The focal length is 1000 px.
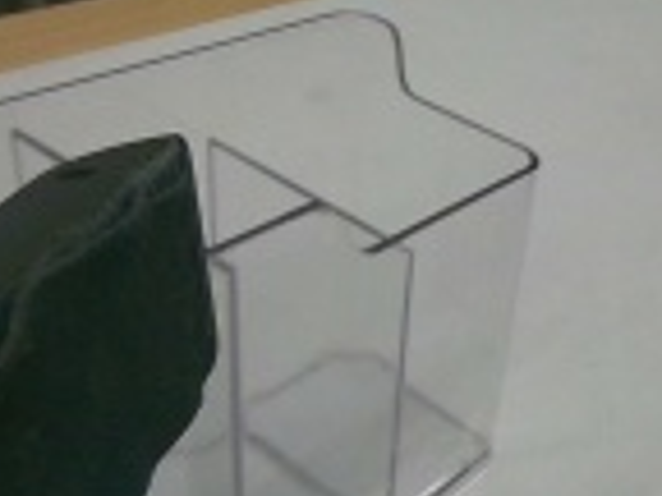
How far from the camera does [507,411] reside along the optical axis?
27.5cm

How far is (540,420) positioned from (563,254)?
0.086 meters

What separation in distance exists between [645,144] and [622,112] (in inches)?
1.23

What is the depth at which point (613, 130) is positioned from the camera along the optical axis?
0.425m

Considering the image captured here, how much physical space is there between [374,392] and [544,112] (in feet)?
0.869

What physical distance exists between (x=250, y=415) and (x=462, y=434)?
80mm

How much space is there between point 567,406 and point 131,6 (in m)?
0.369

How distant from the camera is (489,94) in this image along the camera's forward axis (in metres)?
0.450

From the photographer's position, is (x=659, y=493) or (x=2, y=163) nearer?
(x=2, y=163)

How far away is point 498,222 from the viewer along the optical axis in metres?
0.209

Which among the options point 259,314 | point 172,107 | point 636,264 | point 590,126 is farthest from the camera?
point 590,126

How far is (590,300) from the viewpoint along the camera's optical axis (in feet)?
1.044

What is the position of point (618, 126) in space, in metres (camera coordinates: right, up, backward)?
(0.126, 0.054, -0.428)

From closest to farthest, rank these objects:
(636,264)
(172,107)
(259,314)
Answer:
(259,314) → (172,107) → (636,264)

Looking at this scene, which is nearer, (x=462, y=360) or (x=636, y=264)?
(x=462, y=360)

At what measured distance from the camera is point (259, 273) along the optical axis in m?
0.163

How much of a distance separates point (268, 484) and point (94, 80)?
3.24 inches

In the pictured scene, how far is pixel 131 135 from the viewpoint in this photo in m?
0.212

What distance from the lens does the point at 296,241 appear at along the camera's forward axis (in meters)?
0.166

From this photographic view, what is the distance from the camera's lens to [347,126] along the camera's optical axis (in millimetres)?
246

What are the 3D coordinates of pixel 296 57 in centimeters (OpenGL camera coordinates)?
(-0.7, 4.3, -23.1)

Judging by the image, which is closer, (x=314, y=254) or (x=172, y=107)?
(x=314, y=254)

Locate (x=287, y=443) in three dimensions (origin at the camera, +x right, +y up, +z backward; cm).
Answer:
(-0.7, -3.5, -19.0)
